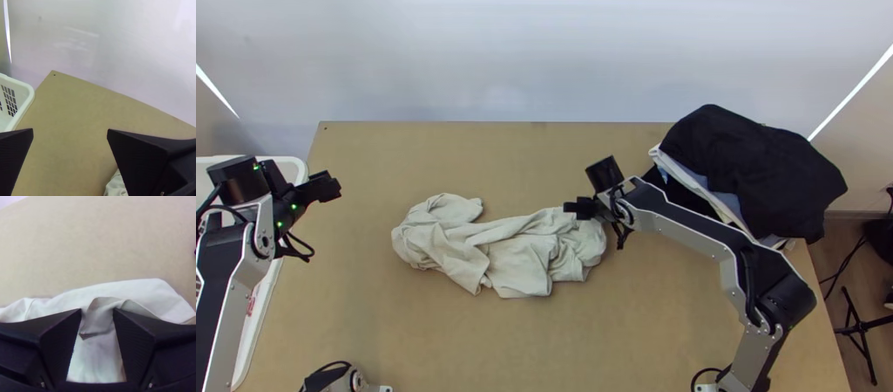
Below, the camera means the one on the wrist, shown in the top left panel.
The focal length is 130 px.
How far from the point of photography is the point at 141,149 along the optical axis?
0.068m

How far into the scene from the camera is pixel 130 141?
7.9 cm

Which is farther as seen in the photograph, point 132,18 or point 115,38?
point 115,38

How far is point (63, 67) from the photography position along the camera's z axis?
1.976 ft

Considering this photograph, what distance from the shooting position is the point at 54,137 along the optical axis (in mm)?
304

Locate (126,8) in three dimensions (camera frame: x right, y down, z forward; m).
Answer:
(0.124, -0.322, 0.368)

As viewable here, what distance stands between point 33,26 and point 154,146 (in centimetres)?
63.3

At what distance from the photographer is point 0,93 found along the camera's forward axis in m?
0.414

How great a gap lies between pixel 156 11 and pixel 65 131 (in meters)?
0.521

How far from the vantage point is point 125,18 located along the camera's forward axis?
0.394 metres

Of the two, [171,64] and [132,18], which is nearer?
[132,18]

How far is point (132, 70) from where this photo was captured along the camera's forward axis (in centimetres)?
54.1

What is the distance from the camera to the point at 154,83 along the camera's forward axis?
0.555m

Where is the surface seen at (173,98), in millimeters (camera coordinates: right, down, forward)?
(408, 1, 579)

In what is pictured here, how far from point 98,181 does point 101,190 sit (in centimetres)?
2.6

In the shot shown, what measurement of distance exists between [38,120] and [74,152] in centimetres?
13.6

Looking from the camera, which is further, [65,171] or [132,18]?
[132,18]

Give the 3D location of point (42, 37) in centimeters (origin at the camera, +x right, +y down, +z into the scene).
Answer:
(-24.7, -29.1, 50.0)

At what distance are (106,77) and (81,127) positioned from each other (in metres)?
0.319

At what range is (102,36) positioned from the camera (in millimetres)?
463

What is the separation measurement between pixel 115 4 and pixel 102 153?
49.5cm

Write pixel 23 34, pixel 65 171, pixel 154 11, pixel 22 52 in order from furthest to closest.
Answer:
1. pixel 22 52
2. pixel 23 34
3. pixel 154 11
4. pixel 65 171

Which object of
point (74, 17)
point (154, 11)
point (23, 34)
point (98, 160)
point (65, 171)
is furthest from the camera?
point (23, 34)
